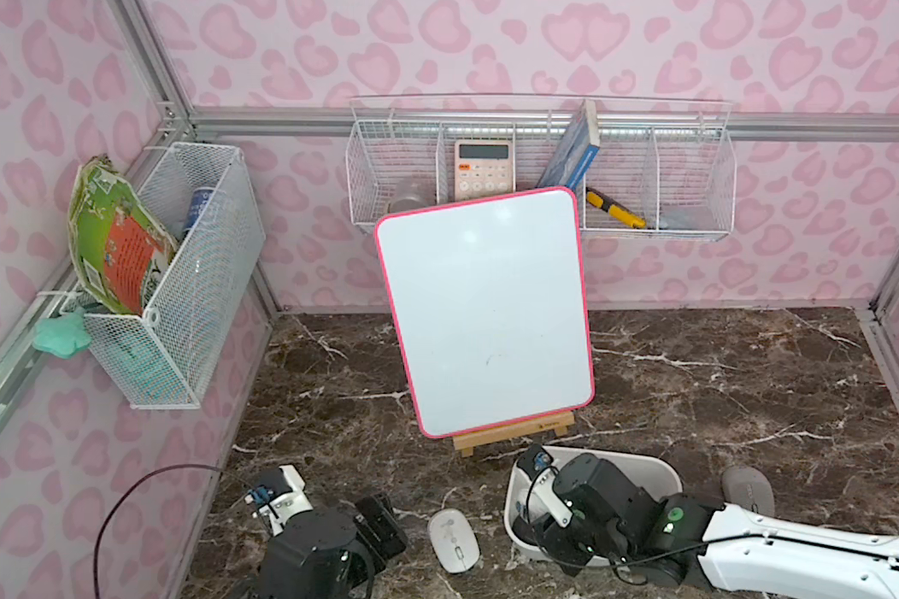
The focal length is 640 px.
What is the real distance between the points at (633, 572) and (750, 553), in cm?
38.4
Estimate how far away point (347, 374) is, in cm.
113.9
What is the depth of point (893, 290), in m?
1.22
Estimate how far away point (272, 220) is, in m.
1.12
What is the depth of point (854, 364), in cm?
114.3
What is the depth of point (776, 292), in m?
1.26
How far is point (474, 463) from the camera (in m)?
1.02
